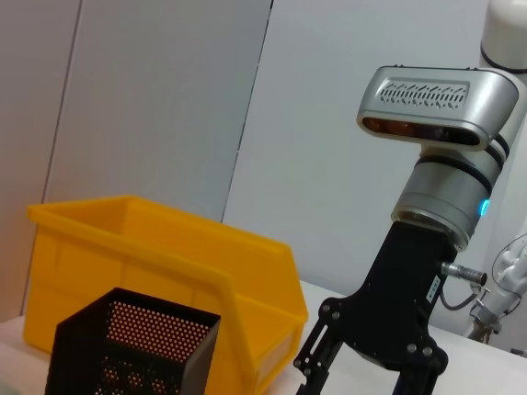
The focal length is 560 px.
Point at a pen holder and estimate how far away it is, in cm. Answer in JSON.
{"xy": [129, 350], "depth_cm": 28.6}
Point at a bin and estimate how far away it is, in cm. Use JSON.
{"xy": [166, 265], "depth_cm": 41.7}
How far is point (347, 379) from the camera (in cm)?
56.2
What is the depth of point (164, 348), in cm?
35.6
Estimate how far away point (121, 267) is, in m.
0.434
